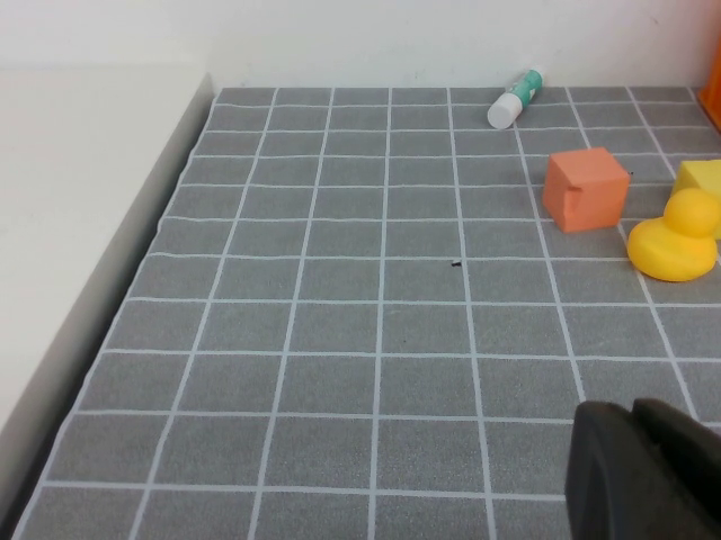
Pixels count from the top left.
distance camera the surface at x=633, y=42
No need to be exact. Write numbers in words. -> Five hundred seventy-six millimetres.
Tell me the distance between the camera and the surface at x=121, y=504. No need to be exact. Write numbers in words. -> Three hundred ten millimetres.
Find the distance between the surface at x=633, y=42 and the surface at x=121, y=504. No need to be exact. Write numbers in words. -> Five hundred twenty-six millimetres.
